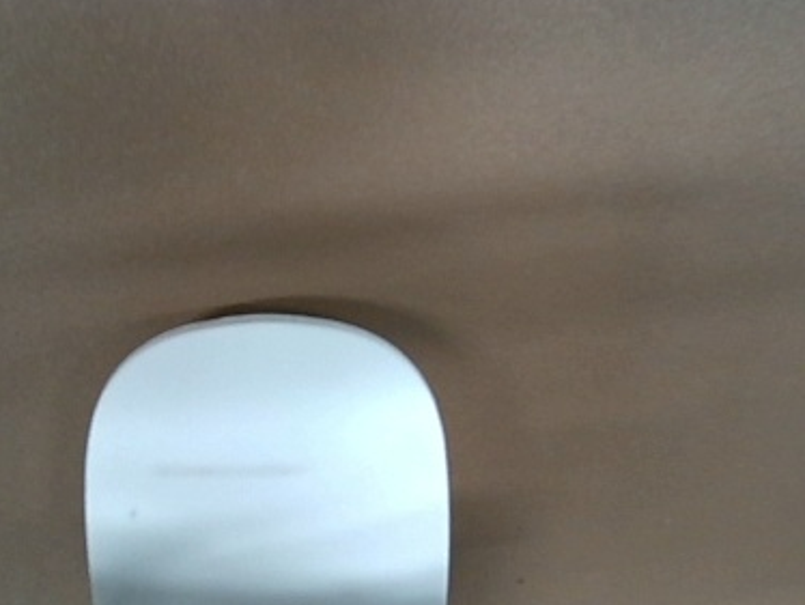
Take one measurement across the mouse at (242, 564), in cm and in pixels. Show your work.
Physical size ≈ 5.9 cm
Edges: (89, 564), (448, 564)
Size in pixels = 448 - 89 = 359 px
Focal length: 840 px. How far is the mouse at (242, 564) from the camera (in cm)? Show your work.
Depth = focal length * physical size / size in pixels = 840 * 5.9 / 359 = 13.8 cm
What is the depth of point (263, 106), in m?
0.119
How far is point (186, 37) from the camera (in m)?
0.114
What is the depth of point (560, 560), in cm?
16.1
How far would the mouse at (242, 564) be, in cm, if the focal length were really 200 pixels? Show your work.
Depth = focal length * physical size / size in pixels = 200 * 5.9 / 359 = 3.3 cm
